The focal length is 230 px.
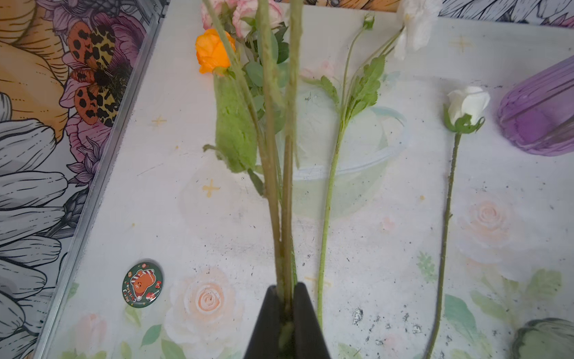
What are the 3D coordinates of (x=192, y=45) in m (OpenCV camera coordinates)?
(-0.166, -0.219, 0.391)

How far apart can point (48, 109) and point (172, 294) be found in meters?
0.28

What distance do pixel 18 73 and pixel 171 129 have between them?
6.63 inches

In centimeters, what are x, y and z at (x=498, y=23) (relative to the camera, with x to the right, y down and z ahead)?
(36.9, -25.5, 38.9)

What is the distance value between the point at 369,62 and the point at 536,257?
0.34 m

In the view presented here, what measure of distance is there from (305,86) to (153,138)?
0.816 ft

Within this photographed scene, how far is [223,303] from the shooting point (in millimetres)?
294

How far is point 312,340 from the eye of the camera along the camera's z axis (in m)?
0.07

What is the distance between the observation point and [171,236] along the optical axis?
31.5 cm

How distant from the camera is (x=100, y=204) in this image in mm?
328

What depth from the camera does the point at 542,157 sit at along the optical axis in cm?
32.9

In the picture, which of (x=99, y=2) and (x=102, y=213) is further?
(x=99, y=2)

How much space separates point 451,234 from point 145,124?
0.47m

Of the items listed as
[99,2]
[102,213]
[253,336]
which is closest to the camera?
[253,336]

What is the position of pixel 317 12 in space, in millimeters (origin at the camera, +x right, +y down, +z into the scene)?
(55, -284, 403)

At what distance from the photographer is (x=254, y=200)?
324mm

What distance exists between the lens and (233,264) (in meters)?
0.30

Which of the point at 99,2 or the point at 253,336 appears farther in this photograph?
the point at 99,2

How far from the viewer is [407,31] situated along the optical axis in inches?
14.66

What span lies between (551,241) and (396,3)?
0.42 m

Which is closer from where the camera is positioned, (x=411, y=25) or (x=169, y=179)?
(x=169, y=179)

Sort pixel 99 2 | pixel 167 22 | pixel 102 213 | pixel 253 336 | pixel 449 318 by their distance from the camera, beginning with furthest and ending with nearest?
pixel 167 22, pixel 99 2, pixel 102 213, pixel 449 318, pixel 253 336

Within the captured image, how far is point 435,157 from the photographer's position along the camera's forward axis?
333mm
